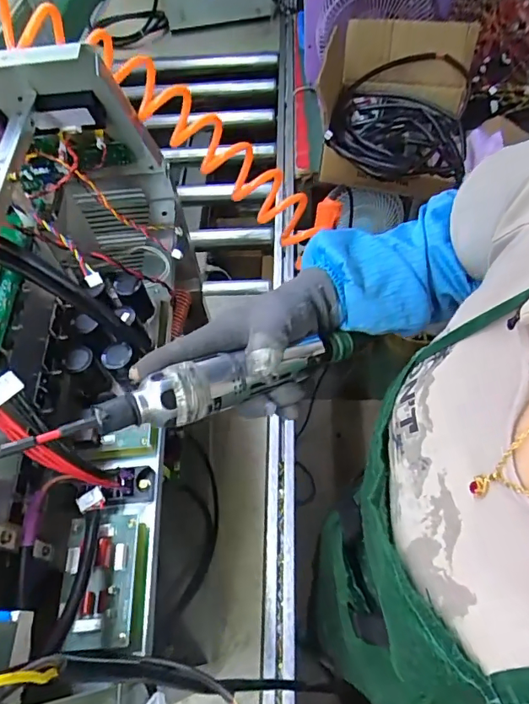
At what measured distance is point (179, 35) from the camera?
1411 millimetres

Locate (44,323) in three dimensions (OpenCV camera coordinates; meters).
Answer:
(-0.226, -0.030, 0.487)

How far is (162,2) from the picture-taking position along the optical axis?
4.499 feet

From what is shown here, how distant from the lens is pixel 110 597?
38.3cm

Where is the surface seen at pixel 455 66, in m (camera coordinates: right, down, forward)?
(0.399, -0.599, 0.969)

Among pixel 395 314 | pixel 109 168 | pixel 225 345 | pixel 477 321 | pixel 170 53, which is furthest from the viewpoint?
pixel 170 53

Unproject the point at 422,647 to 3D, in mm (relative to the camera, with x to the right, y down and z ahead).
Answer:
(88, 164, 262)

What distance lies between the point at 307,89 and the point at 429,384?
110.9 centimetres

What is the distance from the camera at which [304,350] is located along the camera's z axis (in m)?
0.382

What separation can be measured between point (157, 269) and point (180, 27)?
1159 millimetres

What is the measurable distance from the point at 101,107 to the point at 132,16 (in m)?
1.397

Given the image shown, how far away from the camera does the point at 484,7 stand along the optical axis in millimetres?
1279

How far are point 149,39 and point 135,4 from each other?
1.194ft

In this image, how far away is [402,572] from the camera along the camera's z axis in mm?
270

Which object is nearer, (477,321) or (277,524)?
(477,321)

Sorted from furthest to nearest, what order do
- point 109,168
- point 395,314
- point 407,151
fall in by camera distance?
point 407,151 → point 109,168 → point 395,314

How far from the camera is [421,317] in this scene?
15.73 inches

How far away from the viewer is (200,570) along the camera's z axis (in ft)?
2.083

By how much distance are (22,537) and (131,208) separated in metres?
0.448

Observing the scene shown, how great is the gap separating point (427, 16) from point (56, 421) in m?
1.037

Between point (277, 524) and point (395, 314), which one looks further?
point (277, 524)

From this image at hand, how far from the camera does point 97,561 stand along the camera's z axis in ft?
1.278

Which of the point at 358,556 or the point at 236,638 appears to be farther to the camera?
the point at 236,638
